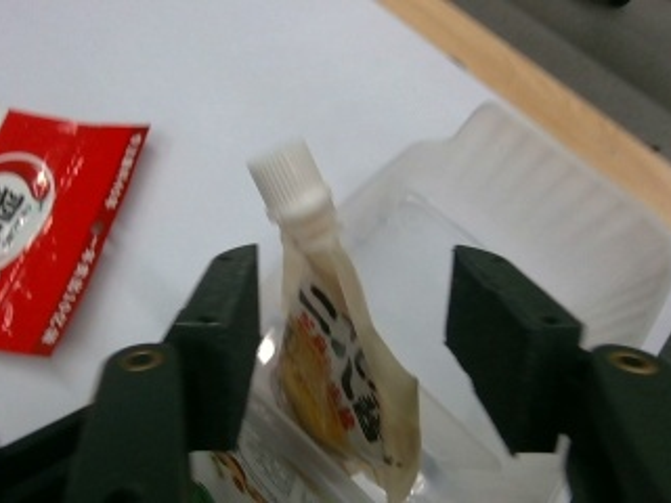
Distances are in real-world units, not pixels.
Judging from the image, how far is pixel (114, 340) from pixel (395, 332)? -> Approximately 161 mm.
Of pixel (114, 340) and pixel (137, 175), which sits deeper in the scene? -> Pixel (137, 175), I'd say.
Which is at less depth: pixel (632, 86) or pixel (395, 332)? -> Pixel (395, 332) is closest.
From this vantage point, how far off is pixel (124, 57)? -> Pixel (124, 57) sits about 335 mm away.
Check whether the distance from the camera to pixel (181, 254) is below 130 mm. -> No
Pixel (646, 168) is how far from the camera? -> Its depth is about 407 mm.
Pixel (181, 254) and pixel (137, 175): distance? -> Best guess: 66 mm.
